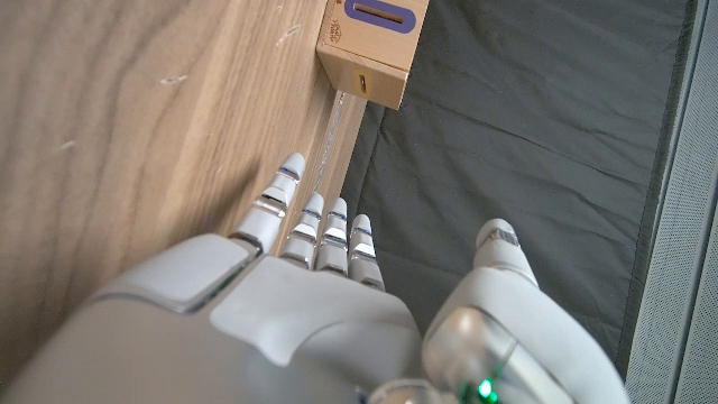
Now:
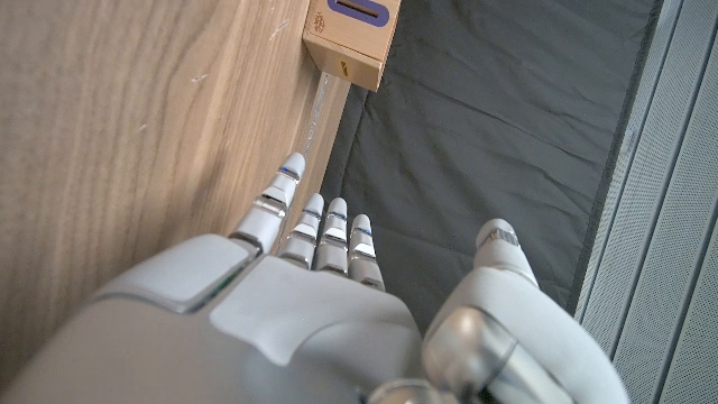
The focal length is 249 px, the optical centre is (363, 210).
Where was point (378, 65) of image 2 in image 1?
[403, 76]
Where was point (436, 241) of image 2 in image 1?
[462, 272]
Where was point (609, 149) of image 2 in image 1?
[652, 168]
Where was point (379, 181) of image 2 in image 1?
[397, 206]
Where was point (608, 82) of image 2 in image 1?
[643, 96]
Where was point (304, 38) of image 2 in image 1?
[318, 50]
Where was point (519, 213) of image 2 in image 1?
[554, 240]
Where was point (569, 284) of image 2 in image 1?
[618, 322]
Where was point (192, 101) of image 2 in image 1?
[162, 111]
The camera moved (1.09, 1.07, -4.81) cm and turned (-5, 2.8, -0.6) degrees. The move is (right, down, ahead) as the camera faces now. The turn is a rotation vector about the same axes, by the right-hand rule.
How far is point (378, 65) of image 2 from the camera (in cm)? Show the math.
Match in image 1: (403, 76)
Lens distortion: small, but non-square pixels can throw off triangulation
Depth by eye ≈ 27.2 cm
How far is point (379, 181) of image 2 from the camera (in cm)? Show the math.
Match in image 1: (397, 206)
Lens distortion: small
With the camera's turn undone = (397, 206) rotated by (5, -2.8, 0.6) degrees = (385, 185)
Disparity in x = 385 - 379 = 6 px, too small to triangulate
Depth by eye ≈ 69.9 cm
